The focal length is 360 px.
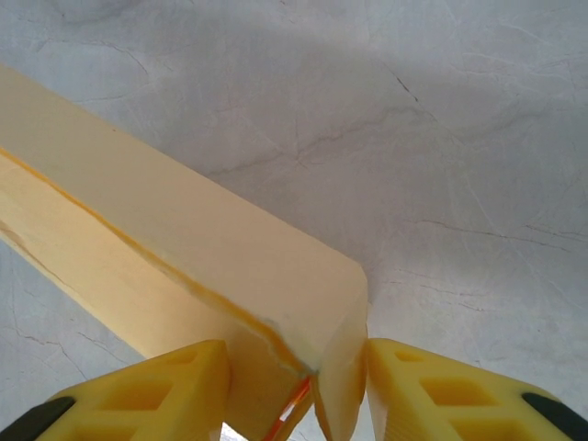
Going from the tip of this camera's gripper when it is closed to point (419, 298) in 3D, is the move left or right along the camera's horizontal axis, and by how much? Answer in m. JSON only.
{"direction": "right", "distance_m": 0.062}

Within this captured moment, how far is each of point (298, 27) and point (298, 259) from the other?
174 mm

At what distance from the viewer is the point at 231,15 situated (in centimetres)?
22.5

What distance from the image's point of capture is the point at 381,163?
0.19m

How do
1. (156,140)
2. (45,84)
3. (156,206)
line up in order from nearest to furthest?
(156,206) → (156,140) → (45,84)

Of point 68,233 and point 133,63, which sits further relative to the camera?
point 133,63

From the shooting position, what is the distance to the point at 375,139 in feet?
0.63

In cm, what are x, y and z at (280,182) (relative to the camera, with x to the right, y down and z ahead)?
(-0.5, -2.2, 20.3)

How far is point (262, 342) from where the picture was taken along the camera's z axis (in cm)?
8.0

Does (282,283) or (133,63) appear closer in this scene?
(282,283)

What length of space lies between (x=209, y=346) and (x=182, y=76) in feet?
0.64

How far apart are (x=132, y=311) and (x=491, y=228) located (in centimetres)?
16.0

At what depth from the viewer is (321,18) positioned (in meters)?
0.21

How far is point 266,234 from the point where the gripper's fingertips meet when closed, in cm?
3.3

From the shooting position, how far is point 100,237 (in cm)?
10.3

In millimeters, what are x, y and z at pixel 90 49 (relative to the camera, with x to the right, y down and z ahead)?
(-140, -121, 251)

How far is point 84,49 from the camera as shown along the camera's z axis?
252 millimetres

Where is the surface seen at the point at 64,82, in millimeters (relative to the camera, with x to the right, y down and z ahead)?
(-159, -99, 253)

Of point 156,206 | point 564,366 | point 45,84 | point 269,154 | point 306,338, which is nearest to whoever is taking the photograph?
point 306,338

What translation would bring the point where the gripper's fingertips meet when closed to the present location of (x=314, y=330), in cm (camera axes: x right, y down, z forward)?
(0.4, -1.1, -1.4)

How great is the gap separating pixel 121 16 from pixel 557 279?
30.4cm

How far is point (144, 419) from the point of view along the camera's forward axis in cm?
5.8

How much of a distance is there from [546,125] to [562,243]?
5.7 centimetres

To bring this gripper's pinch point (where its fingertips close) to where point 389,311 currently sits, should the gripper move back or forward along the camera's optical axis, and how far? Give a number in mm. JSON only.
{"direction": "forward", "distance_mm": 87}

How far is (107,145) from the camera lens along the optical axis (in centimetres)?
12.0

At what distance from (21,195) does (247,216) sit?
8.2 cm

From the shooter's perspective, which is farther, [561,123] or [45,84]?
[45,84]
